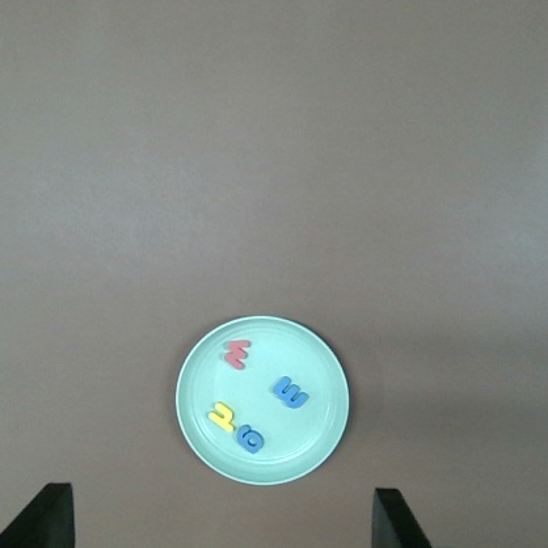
[request] Along the approach axis only, how far from the fingertips to the green plate located at (262, 392)? (Unit: inches)
[reply] 17.1 inches
[request] How much do the fingers need to go left or right to get in line with the green plate located at (262, 392)? (Unit: inches)
[reply] 0.6 inches right
